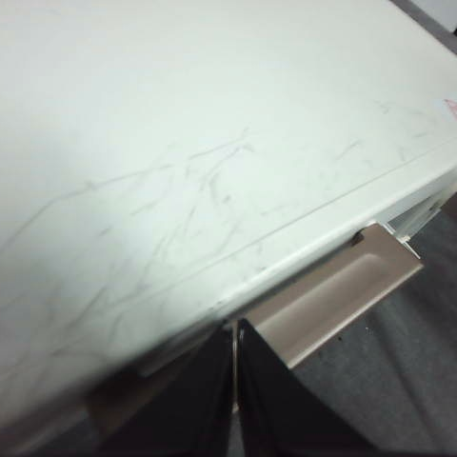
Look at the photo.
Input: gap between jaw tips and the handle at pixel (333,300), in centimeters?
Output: 5.1
